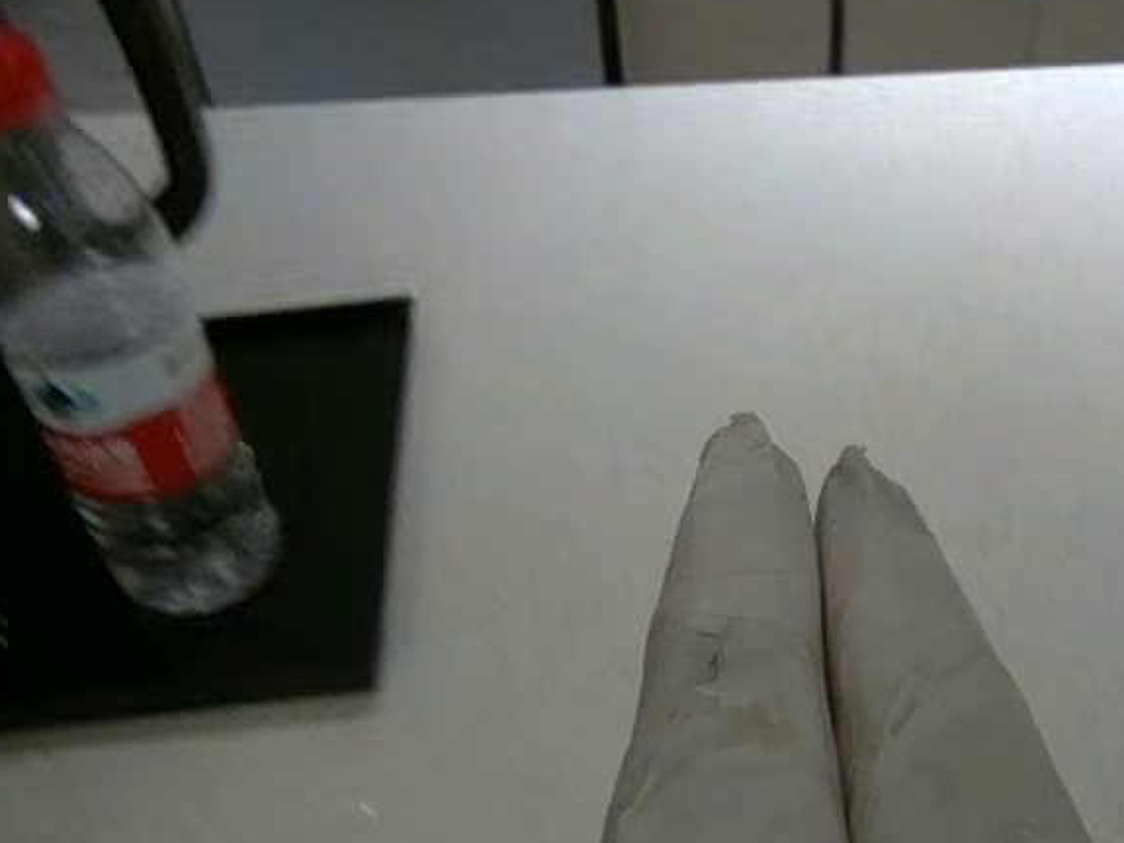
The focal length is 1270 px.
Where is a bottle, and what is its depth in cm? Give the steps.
Location: (65, 247)
Opposite edges: (2, 354), (178, 279)
Apparent span = √((178 - 2)² + (354 - 279)²) = 191 px
Physical span ≈ 6.1 cm
Depth = focal length × physical span / apparent span = 1270 × 6.1 / 191 = 40.6 cm
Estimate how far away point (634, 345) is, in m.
0.61
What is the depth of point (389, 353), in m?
0.61
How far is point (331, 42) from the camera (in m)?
1.87
